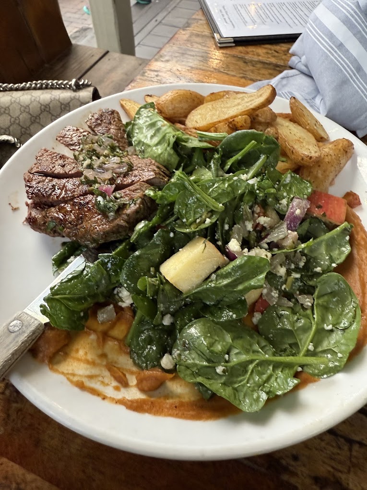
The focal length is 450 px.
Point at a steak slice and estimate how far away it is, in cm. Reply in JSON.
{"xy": [91, 219], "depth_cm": 32.5}
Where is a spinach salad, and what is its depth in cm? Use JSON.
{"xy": [244, 275], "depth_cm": 29.4}
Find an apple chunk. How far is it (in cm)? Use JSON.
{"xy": [192, 264], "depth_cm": 29.9}
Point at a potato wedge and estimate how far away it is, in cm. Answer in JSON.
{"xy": [230, 107], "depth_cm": 38.4}
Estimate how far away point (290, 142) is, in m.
0.36
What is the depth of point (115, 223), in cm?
32.1
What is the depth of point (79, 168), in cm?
35.2
